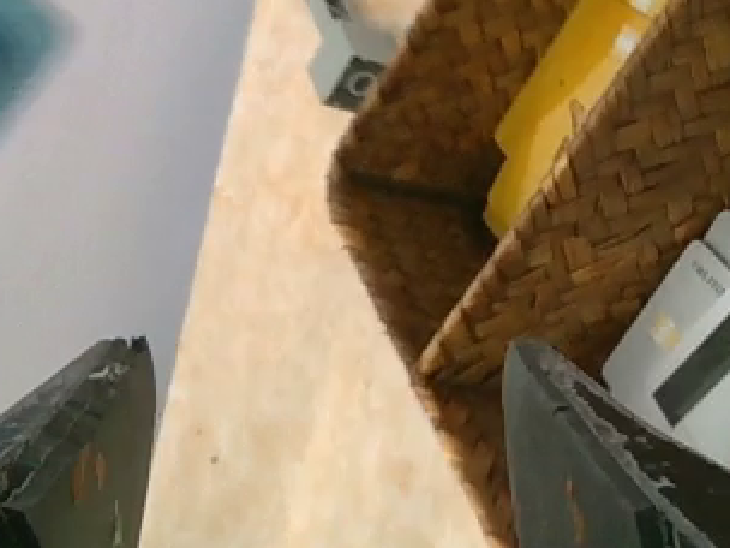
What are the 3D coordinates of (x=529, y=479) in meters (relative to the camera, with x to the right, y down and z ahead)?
(0.020, 0.025, 0.129)

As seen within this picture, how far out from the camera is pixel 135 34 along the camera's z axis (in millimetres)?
659

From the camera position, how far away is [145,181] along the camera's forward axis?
681 mm

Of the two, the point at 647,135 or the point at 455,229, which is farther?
the point at 455,229

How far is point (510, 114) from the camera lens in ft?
1.261

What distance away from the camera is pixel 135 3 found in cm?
65.5

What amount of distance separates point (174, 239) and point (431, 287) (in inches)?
14.74

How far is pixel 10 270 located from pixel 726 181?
0.481m

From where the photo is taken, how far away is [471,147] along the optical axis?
38.9cm

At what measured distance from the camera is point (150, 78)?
66.8 centimetres

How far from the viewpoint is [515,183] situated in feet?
1.268

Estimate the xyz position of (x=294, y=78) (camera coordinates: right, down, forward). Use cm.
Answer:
(-4.0, -11.1, 58.3)

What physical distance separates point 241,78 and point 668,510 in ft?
1.925

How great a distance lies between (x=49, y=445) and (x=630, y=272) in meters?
0.239

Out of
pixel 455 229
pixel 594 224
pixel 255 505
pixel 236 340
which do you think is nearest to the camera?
pixel 594 224

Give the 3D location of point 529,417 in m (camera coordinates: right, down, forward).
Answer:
(0.021, 0.018, 0.132)

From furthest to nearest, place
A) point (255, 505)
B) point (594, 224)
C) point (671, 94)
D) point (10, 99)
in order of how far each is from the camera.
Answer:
point (255, 505) > point (594, 224) > point (671, 94) > point (10, 99)

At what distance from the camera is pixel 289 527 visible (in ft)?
1.692

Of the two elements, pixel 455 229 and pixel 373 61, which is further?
pixel 373 61

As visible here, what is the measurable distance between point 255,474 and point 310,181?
0.157 meters

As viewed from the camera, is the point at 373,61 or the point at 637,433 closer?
the point at 637,433

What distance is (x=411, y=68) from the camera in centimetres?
35.2

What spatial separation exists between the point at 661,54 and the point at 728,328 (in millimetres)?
83
